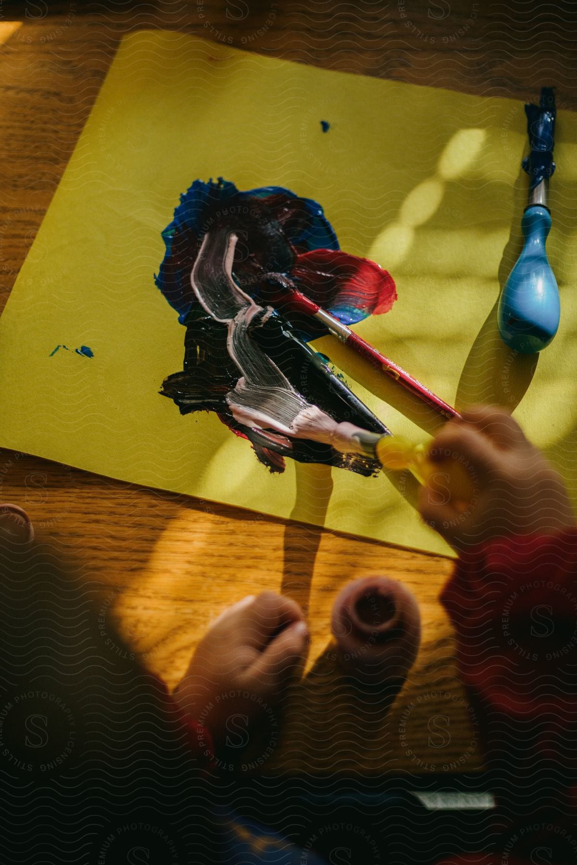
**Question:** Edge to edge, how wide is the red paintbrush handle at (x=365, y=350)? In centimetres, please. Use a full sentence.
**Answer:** A gripper closing on the red paintbrush handle at (x=365, y=350) needs an opening of about 0.8 centimetres.

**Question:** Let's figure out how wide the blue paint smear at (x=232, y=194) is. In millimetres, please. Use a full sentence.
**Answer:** The span of the blue paint smear at (x=232, y=194) from edge to edge is 89 millimetres.

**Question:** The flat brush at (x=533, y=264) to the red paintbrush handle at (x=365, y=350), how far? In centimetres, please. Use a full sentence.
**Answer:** The flat brush at (x=533, y=264) and the red paintbrush handle at (x=365, y=350) are 10.2 centimetres apart.

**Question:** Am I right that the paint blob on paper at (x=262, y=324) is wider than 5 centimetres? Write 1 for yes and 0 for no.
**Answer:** 1

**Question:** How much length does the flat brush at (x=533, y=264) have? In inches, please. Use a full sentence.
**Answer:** Tip to tip, the flat brush at (x=533, y=264) measures about 5.5 inches.

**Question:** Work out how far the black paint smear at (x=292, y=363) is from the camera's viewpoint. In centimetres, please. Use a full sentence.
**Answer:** The depth of the black paint smear at (x=292, y=363) is 39.4 centimetres.

